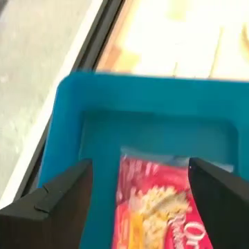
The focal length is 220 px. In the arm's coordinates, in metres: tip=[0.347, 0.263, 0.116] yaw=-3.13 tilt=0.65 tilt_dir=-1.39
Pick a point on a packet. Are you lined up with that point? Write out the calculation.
Packet: pixel (164, 201)
Where the gripper would land, going straight down: (146, 178)
Error right in the picture: about 0.016 m
Error up in the picture: about -0.020 m
Picture right, in the arm's axes = (cos(yaw), sin(yaw)) = (cos(-3.13), sin(-3.13)) = (-1.000, -0.012)
Picture up, in the arm's axes = (-sin(yaw), cos(yaw)) = (0.012, -1.000)
Move = error right * picture right + error up * picture up = 0.016 * (-1.000, -0.012) + (-0.020) * (0.012, -1.000) = (-0.016, 0.020) m
New position = tip + move = (0.347, 0.263) + (-0.016, 0.020) = (0.331, 0.283) m
Distance to move = sqrt((-0.016)^2 + 0.020^2) = 0.026 m
Lined up (within 0.02 m)? 0.026 >= 0.02, so no
